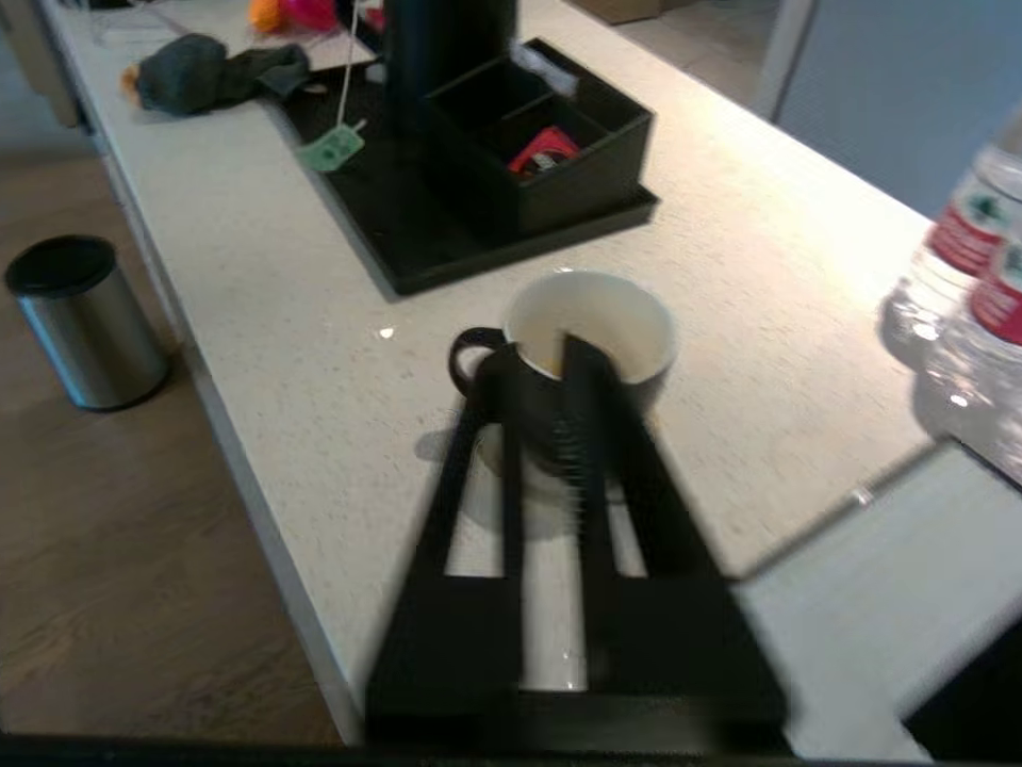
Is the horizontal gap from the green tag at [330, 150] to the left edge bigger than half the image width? no
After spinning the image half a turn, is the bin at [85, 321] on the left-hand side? no
